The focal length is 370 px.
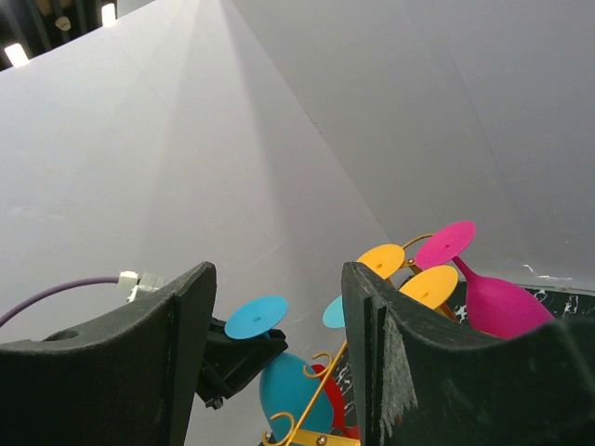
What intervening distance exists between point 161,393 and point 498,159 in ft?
2.368

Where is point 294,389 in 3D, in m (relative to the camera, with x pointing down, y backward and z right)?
(0.174, -0.389, -0.004)

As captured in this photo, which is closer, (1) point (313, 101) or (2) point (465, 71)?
(2) point (465, 71)

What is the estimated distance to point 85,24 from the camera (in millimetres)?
2805

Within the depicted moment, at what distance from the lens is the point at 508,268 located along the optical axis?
0.799m

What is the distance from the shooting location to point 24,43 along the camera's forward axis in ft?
8.577

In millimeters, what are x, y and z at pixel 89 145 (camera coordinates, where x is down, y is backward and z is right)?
(-170, -760, -437)

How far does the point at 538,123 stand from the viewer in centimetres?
57.3

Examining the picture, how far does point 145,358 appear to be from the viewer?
0.248ft

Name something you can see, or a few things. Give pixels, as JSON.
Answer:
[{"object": "rack", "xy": [307, 437]}, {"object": "held glass", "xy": [290, 395]}]

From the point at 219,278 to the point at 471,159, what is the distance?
0.598 metres

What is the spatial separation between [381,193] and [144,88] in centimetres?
62.4

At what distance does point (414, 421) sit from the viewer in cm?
7.0

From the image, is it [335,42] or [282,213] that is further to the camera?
[282,213]

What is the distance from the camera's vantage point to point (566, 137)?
555mm

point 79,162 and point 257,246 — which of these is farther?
point 257,246

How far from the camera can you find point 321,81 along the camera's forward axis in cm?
87.3

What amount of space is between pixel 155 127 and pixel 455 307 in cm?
78.9
